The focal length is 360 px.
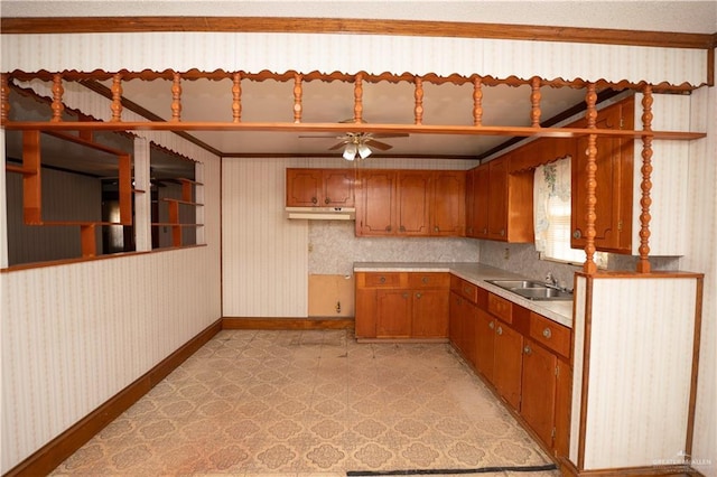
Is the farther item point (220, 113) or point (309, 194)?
point (309, 194)

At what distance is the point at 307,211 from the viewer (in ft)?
15.2

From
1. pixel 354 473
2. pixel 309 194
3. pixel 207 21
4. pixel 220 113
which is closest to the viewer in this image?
pixel 207 21

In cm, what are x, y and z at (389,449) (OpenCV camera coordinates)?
(20, 140, 237)

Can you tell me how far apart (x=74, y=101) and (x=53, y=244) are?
580 centimetres

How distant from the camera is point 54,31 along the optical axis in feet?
6.02

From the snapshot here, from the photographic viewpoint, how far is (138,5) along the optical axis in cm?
175

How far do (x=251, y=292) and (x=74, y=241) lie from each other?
4.75m

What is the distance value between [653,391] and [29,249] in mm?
8439

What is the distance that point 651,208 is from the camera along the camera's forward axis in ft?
6.75

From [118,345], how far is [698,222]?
3947mm

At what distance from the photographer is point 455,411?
2857 mm

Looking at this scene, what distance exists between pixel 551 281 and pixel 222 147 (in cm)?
417

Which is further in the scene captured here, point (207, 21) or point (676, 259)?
point (676, 259)

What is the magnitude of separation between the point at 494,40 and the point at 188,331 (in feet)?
13.0

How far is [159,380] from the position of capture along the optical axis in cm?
333

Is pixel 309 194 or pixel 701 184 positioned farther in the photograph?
pixel 309 194

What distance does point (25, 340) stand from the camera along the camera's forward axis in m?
2.01

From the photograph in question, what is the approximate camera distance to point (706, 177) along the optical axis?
6.54ft

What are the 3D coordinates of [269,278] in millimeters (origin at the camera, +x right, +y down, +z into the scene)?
(-1275, 569, 5125)

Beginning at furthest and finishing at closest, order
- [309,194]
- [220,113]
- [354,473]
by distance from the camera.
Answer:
[309,194] → [220,113] → [354,473]

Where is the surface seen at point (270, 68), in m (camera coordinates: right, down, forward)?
(-0.46, -0.88, 1.86)

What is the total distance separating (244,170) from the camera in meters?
5.10
